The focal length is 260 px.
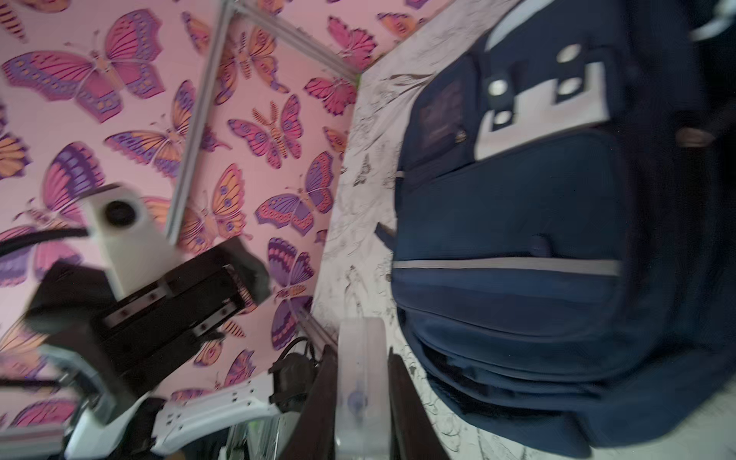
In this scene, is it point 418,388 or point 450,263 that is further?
point 418,388

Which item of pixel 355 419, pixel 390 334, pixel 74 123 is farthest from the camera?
pixel 74 123

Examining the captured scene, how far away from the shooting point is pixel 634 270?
16.2cm

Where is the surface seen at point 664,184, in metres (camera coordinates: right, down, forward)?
(0.199, -0.025, 0.169)

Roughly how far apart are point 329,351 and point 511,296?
51.1 cm

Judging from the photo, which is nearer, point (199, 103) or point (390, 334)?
point (390, 334)

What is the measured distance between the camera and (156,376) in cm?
19.5

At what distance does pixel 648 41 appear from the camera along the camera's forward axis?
0.642 feet

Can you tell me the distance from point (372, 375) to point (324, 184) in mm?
795

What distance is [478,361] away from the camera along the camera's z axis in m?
0.236

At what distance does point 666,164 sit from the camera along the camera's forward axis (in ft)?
0.570

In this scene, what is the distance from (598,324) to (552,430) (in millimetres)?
98

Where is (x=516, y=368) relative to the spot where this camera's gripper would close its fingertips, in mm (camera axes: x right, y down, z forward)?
(124, 57, 113)

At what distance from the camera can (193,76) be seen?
0.649m

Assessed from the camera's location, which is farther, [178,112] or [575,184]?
[178,112]

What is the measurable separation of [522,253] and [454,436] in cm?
25.8

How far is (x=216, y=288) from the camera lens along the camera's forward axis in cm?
24.2

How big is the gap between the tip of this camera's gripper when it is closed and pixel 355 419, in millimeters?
26

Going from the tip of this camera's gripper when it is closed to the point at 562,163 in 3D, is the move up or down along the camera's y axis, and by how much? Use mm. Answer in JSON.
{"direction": "up", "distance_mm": 98}

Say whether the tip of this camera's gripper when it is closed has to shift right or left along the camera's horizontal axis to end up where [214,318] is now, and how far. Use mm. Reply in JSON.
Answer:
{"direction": "left", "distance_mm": 136}

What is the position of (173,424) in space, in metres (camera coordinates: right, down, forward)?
(-0.304, 0.301, 0.419)

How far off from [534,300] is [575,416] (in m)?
0.088

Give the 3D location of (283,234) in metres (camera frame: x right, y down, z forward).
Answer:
(-0.236, 0.025, 0.789)

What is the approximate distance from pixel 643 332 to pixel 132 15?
96.0 centimetres

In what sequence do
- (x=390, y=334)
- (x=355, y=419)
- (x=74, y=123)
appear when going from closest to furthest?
1. (x=355, y=419)
2. (x=390, y=334)
3. (x=74, y=123)

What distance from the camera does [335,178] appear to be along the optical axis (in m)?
0.862

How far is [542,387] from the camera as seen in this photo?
0.635 ft
